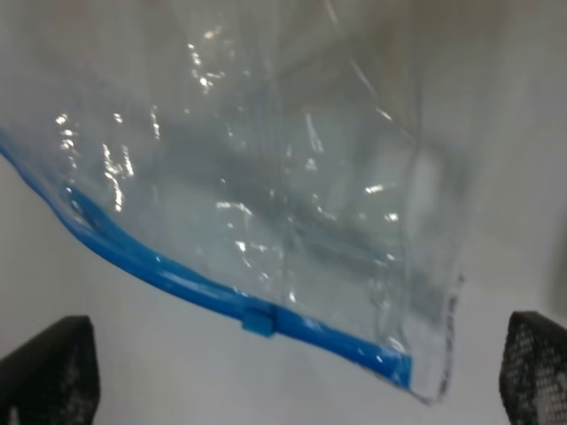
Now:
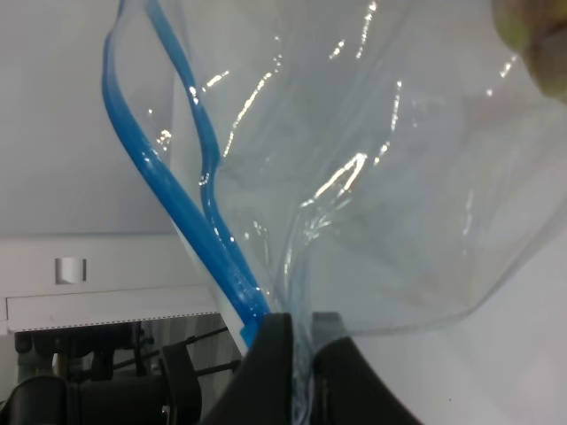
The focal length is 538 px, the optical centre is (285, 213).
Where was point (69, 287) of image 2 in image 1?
out of view
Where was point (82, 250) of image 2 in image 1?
out of view
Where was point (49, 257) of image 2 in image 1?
out of view
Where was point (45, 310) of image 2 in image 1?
out of view
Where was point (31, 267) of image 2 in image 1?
out of view
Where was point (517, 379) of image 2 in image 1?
on the gripper
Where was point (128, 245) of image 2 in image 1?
out of view
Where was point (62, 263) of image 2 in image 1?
out of view
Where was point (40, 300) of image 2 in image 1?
out of view
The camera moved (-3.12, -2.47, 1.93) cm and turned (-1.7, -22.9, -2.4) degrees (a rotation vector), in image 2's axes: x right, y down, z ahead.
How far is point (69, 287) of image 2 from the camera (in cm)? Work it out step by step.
Same point in image 1: out of view, so can't triangulate
Depth ≈ 106.3 cm
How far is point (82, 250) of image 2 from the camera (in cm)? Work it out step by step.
Same point in image 1: out of view, so can't triangulate
Depth ≈ 101.6 cm
